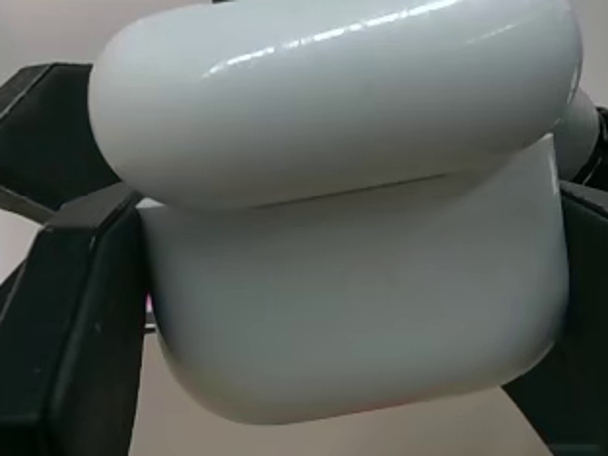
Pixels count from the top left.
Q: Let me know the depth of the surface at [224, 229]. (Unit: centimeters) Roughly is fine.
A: about 9 cm
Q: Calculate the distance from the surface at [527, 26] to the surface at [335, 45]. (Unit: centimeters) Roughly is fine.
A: about 2 cm
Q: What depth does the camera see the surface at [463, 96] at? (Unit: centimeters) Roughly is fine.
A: about 8 cm
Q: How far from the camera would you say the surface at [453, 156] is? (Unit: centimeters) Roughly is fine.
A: about 8 cm
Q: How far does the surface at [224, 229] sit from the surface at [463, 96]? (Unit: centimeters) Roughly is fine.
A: about 3 cm
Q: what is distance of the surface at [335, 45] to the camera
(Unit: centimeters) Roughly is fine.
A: about 7 cm
